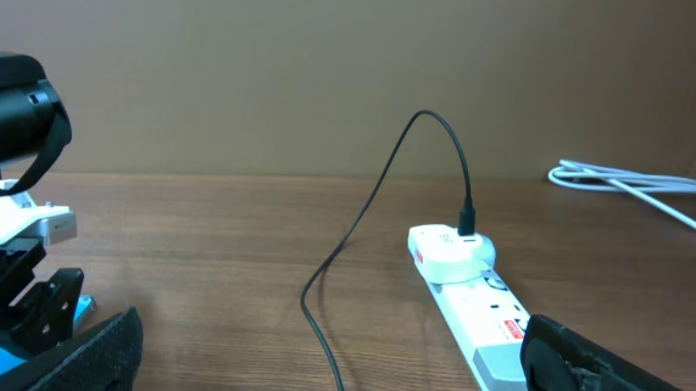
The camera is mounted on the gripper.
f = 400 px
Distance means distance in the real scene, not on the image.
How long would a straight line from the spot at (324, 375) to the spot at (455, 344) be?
approx. 4.4 inches
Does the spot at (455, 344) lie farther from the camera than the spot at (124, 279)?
no
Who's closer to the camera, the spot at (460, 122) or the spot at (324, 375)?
the spot at (324, 375)
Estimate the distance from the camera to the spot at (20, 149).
approx. 9.6 inches
